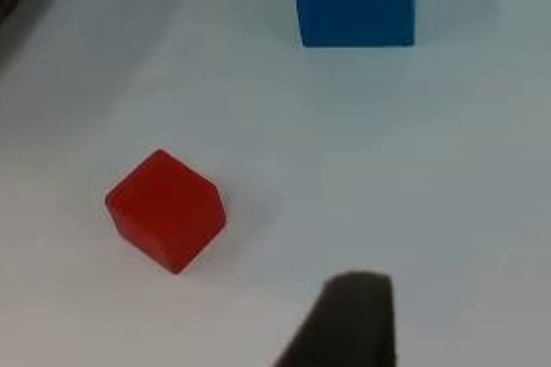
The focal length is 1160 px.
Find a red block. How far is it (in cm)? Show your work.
Pixel: (167, 209)
Edge pixels: (130, 172), (204, 246)
Size in the image = √((204 − 130)² + (246 − 172)²) = 105 px
Physical size ≈ 3.9 cm
Distance = focal length × physical size / size in the image = 1160 × 3.9 / 105 = 43.1 cm
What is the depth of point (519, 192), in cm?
46.1
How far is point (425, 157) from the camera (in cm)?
47.2
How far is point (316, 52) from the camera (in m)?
0.51
